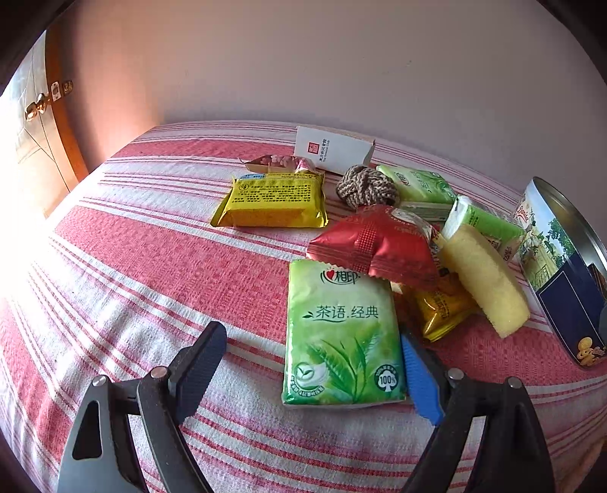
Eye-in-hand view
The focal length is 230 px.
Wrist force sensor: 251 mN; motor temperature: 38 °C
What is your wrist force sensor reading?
My wrist force sensor reads 251 mN.
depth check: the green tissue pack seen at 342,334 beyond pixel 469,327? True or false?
false
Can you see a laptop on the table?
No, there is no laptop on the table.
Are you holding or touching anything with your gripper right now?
My gripper is open around a green packet and doesn't seem to be holding it, though the finger on the right may be touching its edge.
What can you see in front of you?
I see a table with a red-and-white striped cloth, on which there are colorful packets, a white box, a ball of braided cord, a pale yellow cylinder and a decorated tin, with my open gripper in the foreground.
